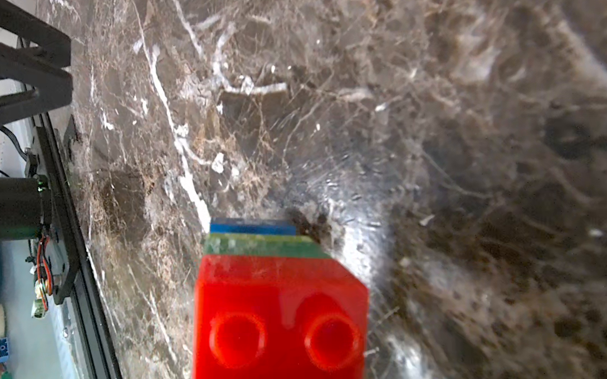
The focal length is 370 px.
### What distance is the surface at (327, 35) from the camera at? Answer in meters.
0.143 meters

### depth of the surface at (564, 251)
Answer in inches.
3.8 inches

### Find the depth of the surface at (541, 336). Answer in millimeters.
100 millimeters

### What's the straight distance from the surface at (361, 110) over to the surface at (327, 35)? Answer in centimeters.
3.2 centimeters

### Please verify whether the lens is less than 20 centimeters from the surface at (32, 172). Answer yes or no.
no

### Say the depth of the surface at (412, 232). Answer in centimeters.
12.1 centimeters

